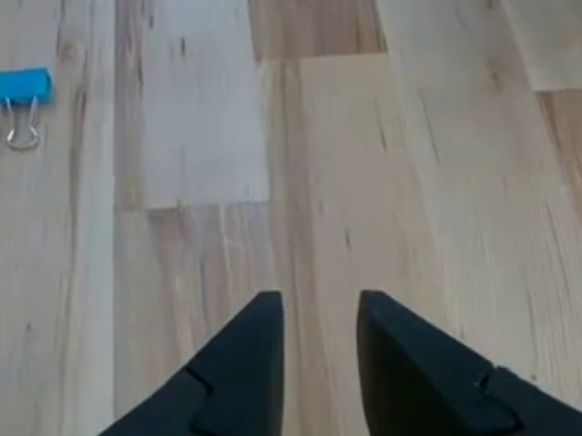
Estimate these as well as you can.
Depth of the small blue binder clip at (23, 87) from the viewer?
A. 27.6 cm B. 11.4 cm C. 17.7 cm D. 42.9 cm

C. 17.7 cm

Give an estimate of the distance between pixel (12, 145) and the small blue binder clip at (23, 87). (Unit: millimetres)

18 mm

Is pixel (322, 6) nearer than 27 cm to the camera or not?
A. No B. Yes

B. Yes

